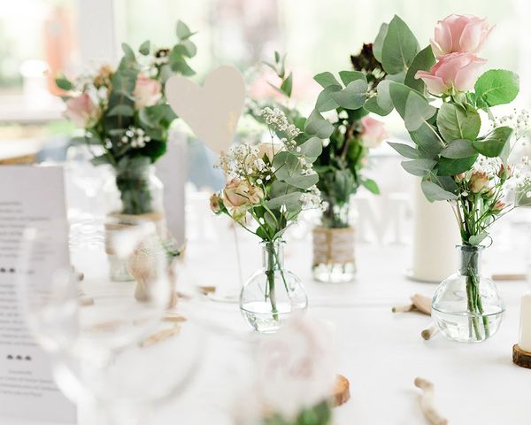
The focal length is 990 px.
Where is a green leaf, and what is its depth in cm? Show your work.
Pixel: (398, 47)
Edge pixels: (394, 73), (401, 19)
Span in the image = sqrt((401 - 394)^2 + (73 - 19)^2) = 54 px
Actual span ≈ 5.5 cm
Distance from the camera = focal length * actual span / span in the image = 990 * 5.5 / 54 = 100.8 cm
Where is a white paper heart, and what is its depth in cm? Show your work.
Pixel: (210, 105)
Edge pixels: (180, 75), (233, 136)
Span in the image = sqrt((233 - 180)^2 + (136 - 75)^2) = 81 px
Actual span ≈ 9.3 cm
Distance from the camera = focal length * actual span / span in the image = 990 * 9.3 / 81 = 113.7 cm
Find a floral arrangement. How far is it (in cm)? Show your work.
Pixel: (128, 113)
Edge pixels: (121, 211), (146, 41)
Span in the image = sqrt((146 - 121)^2 + (211 - 41)^2) = 172 px
Actual span ≈ 22.5 cm
Distance from the camera = focal length * actual span / span in the image = 990 * 22.5 / 172 = 129.5 cm
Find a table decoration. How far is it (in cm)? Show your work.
Pixel: (455, 150)
Edge pixels: (439, 23), (481, 339)
Span in the image = sqrt((481 - 439)^2 + (339 - 23)^2) = 319 px
Actual span ≈ 31.9 cm
Distance from the camera = focal length * actual span / span in the image = 990 * 31.9 / 319 = 99.0 cm
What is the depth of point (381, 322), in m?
1.127
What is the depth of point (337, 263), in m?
1.291
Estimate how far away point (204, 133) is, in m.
1.142
